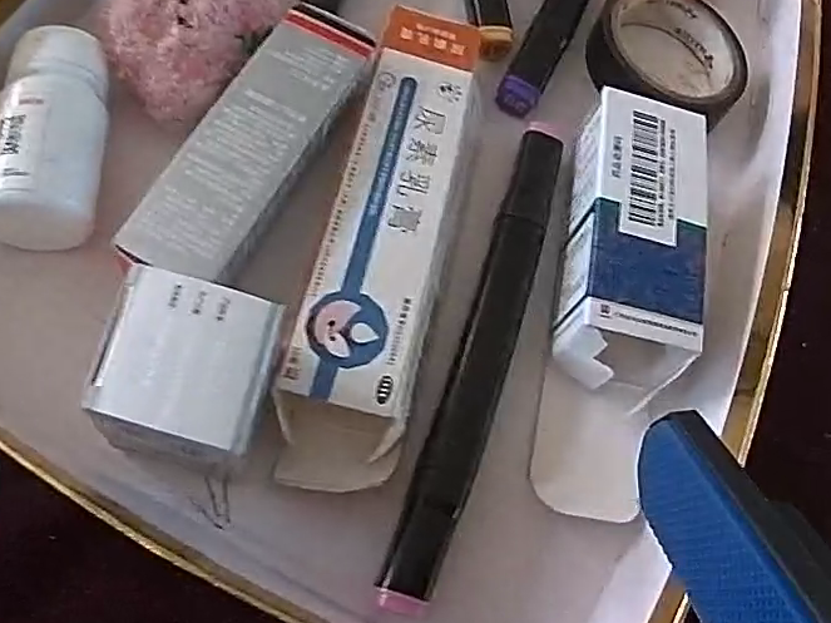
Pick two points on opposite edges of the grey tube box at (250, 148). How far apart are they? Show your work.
True span ≈ 3.0 cm
Edge pixels: (206, 115), (297, 182)
Apparent span = √((297 − 206)² + (182 − 115)²) = 113 px
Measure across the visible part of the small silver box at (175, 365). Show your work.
True span ≈ 3.5 cm
Edge pixels: (104, 342), (264, 396)
Apparent span = √((264 − 104)² + (396 − 342)²) = 169 px
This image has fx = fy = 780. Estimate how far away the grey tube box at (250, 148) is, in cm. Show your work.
Depth = focal length × true span ÷ apparent span = 780 × 3.0 ÷ 113 = 20.7 cm
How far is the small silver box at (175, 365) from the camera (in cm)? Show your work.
Depth = focal length × true span ÷ apparent span = 780 × 3.5 ÷ 169 = 16.2 cm
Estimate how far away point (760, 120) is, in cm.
24.1
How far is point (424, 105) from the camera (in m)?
0.22
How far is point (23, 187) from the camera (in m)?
0.19
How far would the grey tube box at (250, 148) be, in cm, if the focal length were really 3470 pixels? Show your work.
Depth = focal length × true span ÷ apparent span = 3470 × 3.0 ÷ 113 = 92.1 cm
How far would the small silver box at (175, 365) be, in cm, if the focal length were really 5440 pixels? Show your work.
Depth = focal length × true span ÷ apparent span = 5440 × 3.5 ÷ 169 = 112.7 cm
